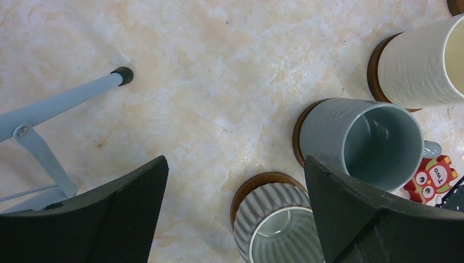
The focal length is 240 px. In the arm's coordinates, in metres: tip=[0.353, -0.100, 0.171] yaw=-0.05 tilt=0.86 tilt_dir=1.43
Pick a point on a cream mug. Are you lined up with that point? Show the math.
Cream mug: at (421, 62)
Spot straight below the gripper: (223, 145)
Offset right in the image ≈ 0.208 m
Offset up in the image ≈ 0.092 m
Image right, in the arm's axes = (cos(yaw), sin(yaw)) = (cos(-0.05), sin(-0.05)) = (0.999, -0.050)
Image up, in the arm's axes = (-sin(yaw), cos(yaw)) = (0.050, 0.999)
Move = offset right × image right + offset up × image up = 0.208 × (0.999, -0.050) + 0.092 × (0.050, 0.999) = (0.212, 0.082) m
Goal = tip + move = (0.353, -0.100) + (0.212, 0.082) = (0.565, -0.018) m
Distance to move = √(0.212² + 0.082²) = 0.227 m
Lined up (within 0.02 m)? 0.227 ≥ 0.02, so no
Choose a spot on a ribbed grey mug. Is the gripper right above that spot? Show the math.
Ribbed grey mug: at (361, 135)
Spot straight below the gripper: (223, 145)
Offset right in the image ≈ 0.182 m
Offset up in the image ≈ 0.013 m
Image right, in the arm's axes = (cos(yaw), sin(yaw)) = (cos(-0.05), sin(-0.05)) = (0.999, -0.050)
Image up, in the arm's axes = (-sin(yaw), cos(yaw)) = (0.050, 0.999)
Move = offset right × image right + offset up × image up = 0.182 × (0.999, -0.050) + 0.013 × (0.050, 0.999) = (0.182, 0.004) m
Goal = tip + move = (0.353, -0.100) + (0.182, 0.004) = (0.535, -0.096) m
Distance to move = √(0.182² + 0.004²) = 0.182 m
Lined up (within 0.02 m)? 0.182 ≥ 0.02, so no
